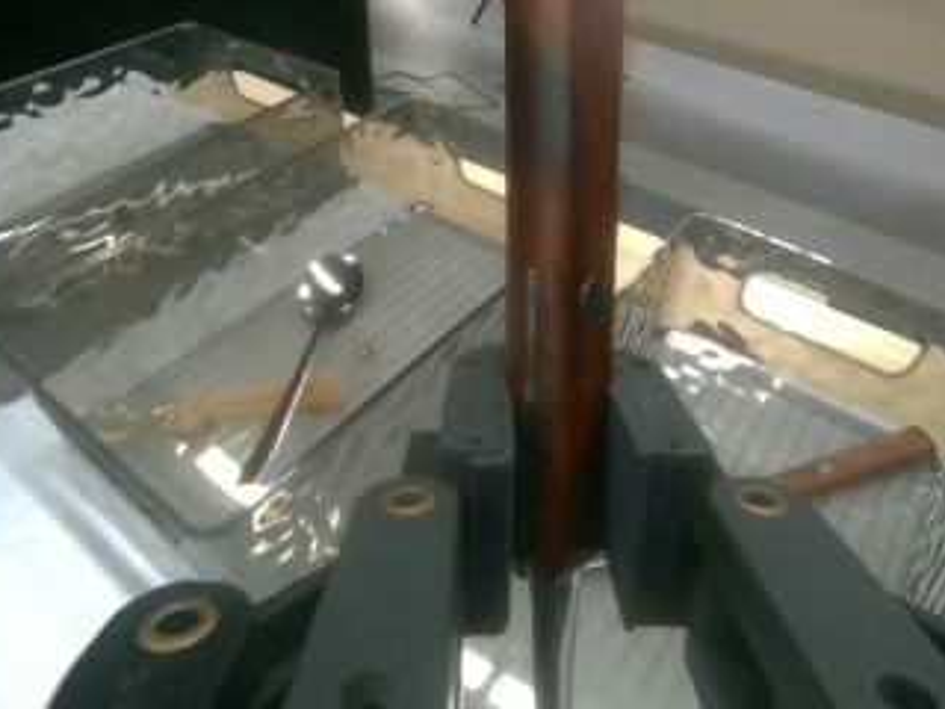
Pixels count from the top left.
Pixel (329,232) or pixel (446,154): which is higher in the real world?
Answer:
Pixel (446,154).
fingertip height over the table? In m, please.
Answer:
0.167 meters.
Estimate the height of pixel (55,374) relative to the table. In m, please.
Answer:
0.035 meters.
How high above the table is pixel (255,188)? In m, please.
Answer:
0.070 meters.
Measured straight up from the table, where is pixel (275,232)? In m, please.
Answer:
0.039 meters.
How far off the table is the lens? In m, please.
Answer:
0.253 meters.
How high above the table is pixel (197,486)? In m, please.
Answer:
0.000 meters.
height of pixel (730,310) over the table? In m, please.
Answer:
0.028 meters.
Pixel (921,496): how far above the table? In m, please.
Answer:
0.000 meters.
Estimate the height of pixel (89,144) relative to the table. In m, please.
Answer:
0.025 meters.
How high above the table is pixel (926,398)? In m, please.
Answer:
0.028 meters.
